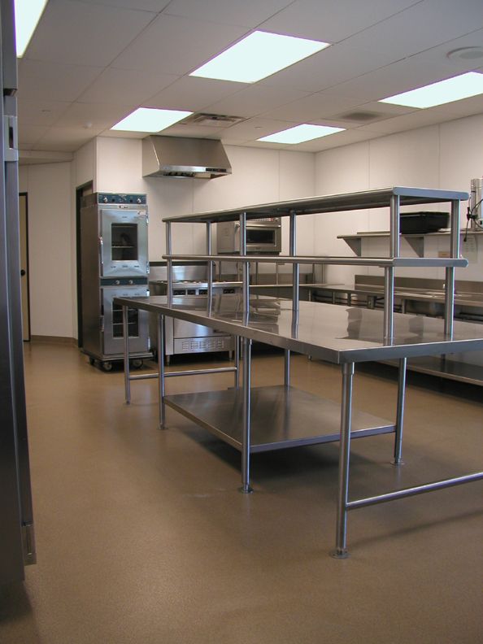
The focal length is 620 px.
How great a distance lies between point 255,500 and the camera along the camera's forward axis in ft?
9.82

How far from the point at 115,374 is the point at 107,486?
9.84ft

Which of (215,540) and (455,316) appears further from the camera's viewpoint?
(455,316)

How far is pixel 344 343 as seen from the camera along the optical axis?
2320 mm

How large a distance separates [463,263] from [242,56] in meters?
2.39

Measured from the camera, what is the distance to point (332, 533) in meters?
2.65

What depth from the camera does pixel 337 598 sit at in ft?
7.04

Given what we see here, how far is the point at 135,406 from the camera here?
15.8 feet

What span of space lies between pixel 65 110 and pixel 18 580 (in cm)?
444

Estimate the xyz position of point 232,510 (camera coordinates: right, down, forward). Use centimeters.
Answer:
(-4, 87, 288)

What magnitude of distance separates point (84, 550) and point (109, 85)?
3505 millimetres

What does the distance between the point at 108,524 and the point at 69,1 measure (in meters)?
2.58

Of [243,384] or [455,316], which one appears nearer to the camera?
[243,384]

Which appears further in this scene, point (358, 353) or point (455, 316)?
point (455, 316)

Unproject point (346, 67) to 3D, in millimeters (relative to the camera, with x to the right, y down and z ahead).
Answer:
(720, -1744, 4246)

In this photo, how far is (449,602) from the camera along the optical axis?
2.11m

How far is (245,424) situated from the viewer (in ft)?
9.89

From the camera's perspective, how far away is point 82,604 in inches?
83.1

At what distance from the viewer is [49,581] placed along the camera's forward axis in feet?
7.41

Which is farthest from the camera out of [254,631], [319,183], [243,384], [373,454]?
[319,183]

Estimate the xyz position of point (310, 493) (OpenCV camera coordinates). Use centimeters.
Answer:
(34, 85, 309)

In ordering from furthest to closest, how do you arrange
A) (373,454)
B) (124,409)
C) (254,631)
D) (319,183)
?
(319,183) > (124,409) > (373,454) > (254,631)

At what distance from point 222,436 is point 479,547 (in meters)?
1.34
